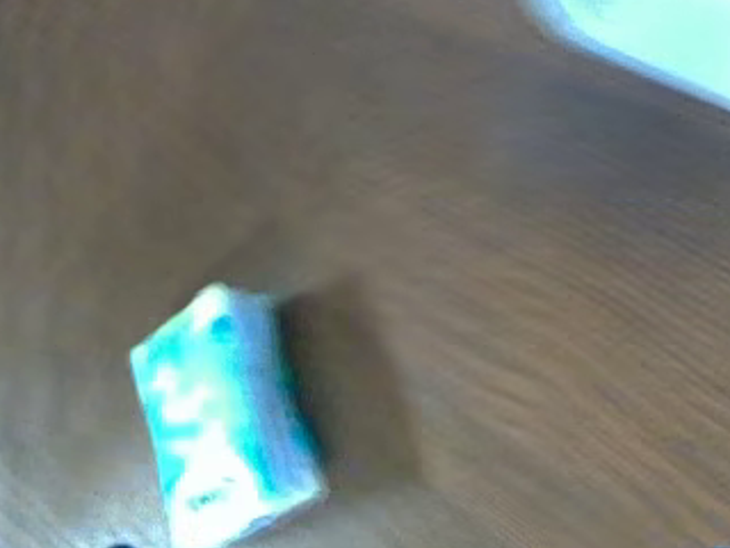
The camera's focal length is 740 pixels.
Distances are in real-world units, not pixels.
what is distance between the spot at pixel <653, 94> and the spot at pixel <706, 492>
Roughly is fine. 12 cm
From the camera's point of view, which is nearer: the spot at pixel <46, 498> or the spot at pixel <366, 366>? The spot at pixel <366, 366>
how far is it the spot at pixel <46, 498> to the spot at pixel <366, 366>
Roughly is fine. 16 cm
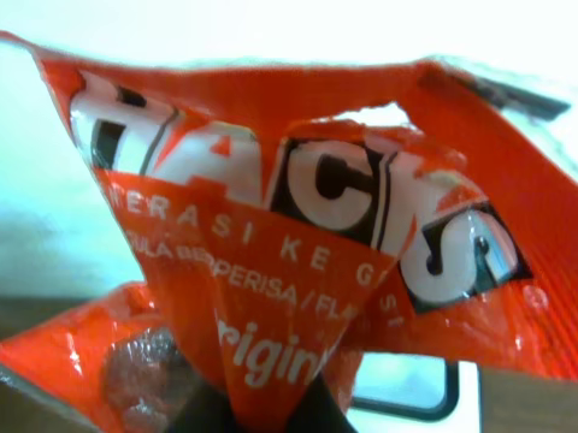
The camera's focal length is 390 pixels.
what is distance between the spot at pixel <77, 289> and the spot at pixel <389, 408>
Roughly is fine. 47 cm
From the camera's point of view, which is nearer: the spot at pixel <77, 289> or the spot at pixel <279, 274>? The spot at pixel <279, 274>
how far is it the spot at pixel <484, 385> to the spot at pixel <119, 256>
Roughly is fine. 36 cm
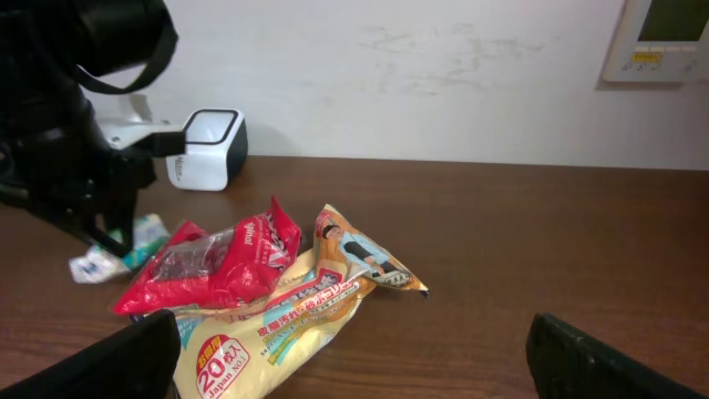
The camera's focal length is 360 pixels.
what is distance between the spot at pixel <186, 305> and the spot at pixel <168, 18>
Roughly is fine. 22 cm
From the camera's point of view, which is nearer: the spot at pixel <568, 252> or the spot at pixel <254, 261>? The spot at pixel <254, 261>
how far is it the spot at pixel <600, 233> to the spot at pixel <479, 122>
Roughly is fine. 24 cm
